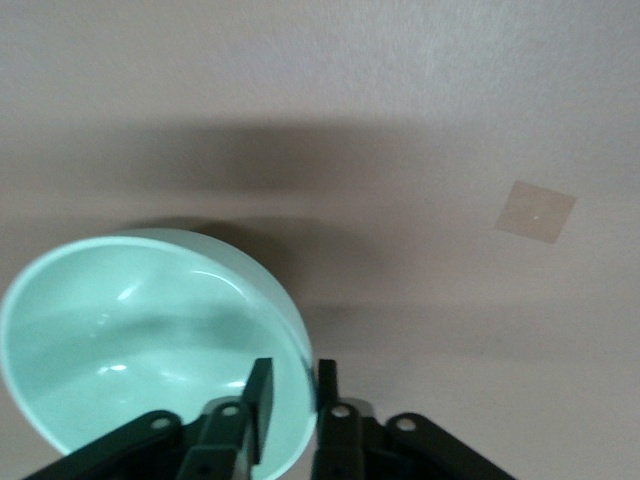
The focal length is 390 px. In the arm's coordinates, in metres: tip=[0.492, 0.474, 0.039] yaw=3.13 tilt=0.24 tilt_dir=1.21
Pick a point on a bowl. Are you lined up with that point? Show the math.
Bowl: pixel (130, 324)
Where the gripper would land: (308, 326)
Error right in the image ≈ -0.091 m
Error up in the image ≈ 0.006 m
Image right, in the arm's axes = (cos(yaw), sin(yaw)) = (cos(3.13), sin(3.13)) = (-1.000, 0.012)
Image up, in the arm's axes = (-sin(yaw), cos(yaw)) = (-0.012, -1.000)
Move = error right · image right + error up · image up = -0.091 · (-1.000, 0.012) + 0.006 · (-0.012, -1.000) = (0.091, -0.007) m
Target = tip + move = (0.492, 0.474) + (0.091, -0.007) = (0.583, 0.467) m
Distance to move = √(0.091² + (-0.007)²) = 0.091 m
Lined up (within 0.02 m)? 0.091 ≥ 0.02, so no
